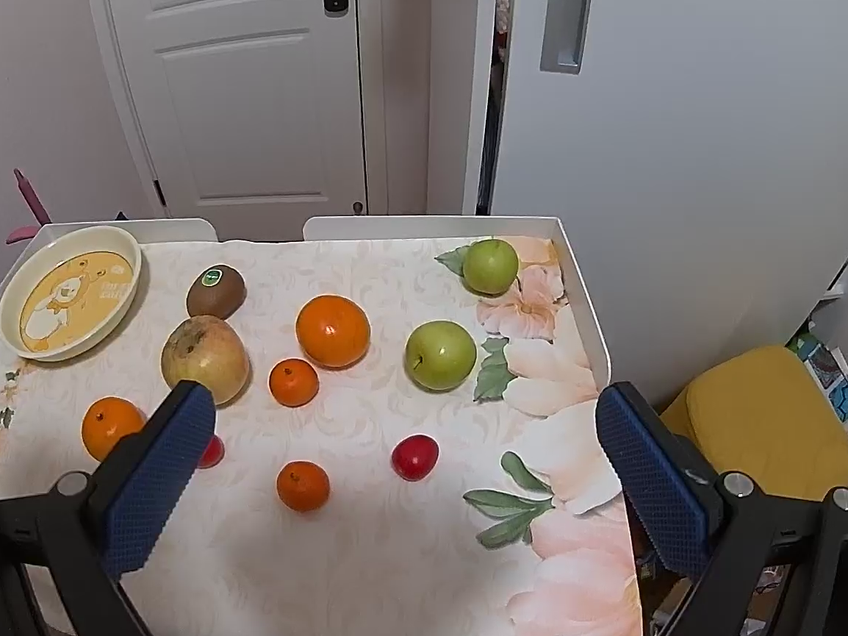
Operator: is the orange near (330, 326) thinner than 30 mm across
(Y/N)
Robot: N
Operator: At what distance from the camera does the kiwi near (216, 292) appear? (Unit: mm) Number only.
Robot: 383
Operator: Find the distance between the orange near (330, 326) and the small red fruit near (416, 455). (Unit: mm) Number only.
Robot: 119
